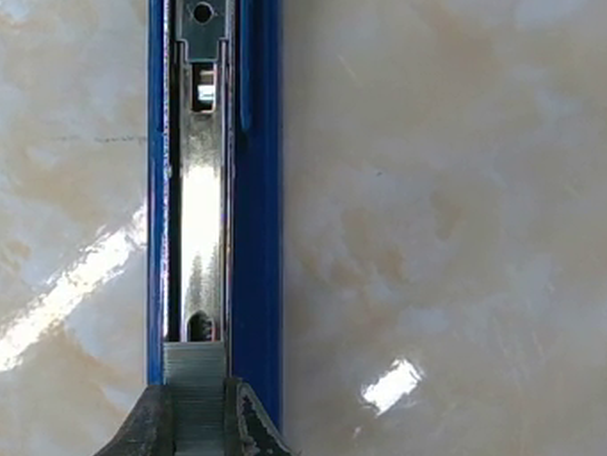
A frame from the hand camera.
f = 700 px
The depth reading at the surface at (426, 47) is 182 mm.
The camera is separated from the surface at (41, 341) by 187 mm.
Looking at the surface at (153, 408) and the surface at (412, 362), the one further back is the surface at (412, 362).
